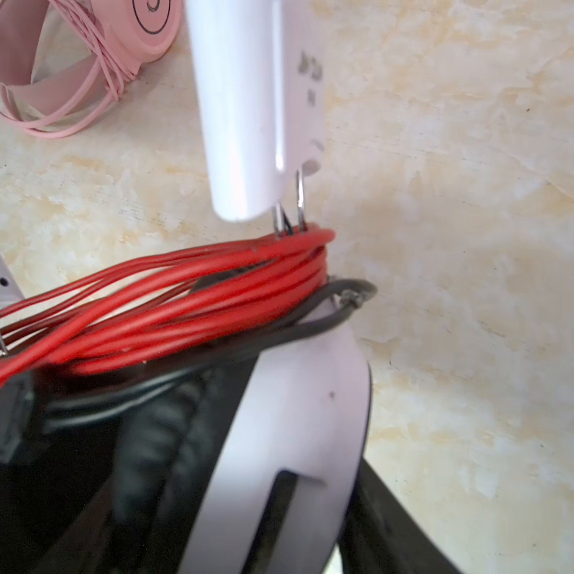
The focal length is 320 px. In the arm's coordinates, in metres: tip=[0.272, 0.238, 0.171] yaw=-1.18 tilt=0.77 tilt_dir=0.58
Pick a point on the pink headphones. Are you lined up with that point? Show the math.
Pink headphones: pixel (128, 30)
Where the gripper would land if it went straight down: (237, 455)
Offset right in the image ≈ -0.113 m
Offset up in the image ≈ 0.294 m
Image right, in the arm's axes = (cos(yaw), sin(yaw)) = (cos(-1.18), sin(-1.18)) = (0.381, -0.925)
Image up, in the arm's axes = (-sin(yaw), cos(yaw)) = (0.925, 0.381)
Move = offset right × image right + offset up × image up = -0.113 × (0.381, -0.925) + 0.294 × (0.925, 0.381) = (0.229, 0.217) m
Goal = tip + move = (0.272, 0.238) + (0.229, 0.217) = (0.501, 0.455) m
Distance to move = √(0.229² + 0.217²) = 0.315 m
Lined up (within 0.02 m)? 0.315 ≥ 0.02, so no
